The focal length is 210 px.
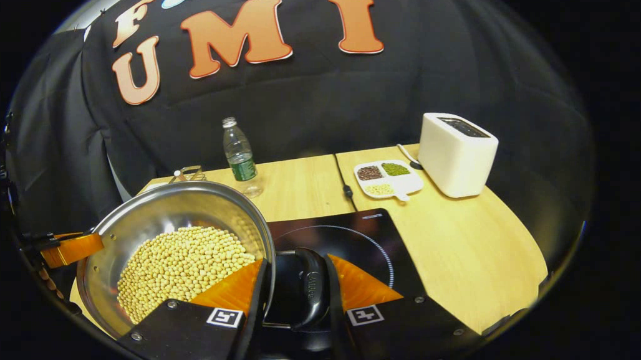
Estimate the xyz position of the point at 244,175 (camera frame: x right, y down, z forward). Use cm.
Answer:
(-18.1, -1.0, 45.6)

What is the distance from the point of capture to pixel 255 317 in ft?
0.220

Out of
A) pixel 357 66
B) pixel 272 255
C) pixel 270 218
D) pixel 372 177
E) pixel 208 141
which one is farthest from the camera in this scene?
pixel 208 141

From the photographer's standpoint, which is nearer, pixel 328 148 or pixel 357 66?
pixel 357 66

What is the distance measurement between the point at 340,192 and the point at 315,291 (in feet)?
1.262

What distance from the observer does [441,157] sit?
390 mm

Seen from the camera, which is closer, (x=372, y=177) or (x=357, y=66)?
(x=372, y=177)

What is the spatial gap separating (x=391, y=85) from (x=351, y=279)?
0.701m

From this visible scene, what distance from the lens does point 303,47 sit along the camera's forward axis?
0.497 meters

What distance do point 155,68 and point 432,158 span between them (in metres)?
0.960

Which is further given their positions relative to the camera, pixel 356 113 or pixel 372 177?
pixel 356 113

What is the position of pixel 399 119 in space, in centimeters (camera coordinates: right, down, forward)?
(30.3, -25.1, 67.9)

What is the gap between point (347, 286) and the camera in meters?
0.097

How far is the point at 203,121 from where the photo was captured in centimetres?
60.1

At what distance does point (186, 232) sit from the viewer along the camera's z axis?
216 millimetres

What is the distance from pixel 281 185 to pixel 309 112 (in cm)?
30.4

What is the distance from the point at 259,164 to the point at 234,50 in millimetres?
459

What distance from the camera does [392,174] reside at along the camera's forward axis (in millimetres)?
493

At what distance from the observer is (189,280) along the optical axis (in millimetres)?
151

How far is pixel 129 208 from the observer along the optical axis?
7.26 inches

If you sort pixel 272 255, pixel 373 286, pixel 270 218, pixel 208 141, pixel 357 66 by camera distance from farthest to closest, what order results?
pixel 208 141 → pixel 357 66 → pixel 270 218 → pixel 272 255 → pixel 373 286

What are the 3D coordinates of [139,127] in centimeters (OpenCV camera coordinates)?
(-75.0, -24.7, 55.0)

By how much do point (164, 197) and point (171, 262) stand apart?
10.7 cm
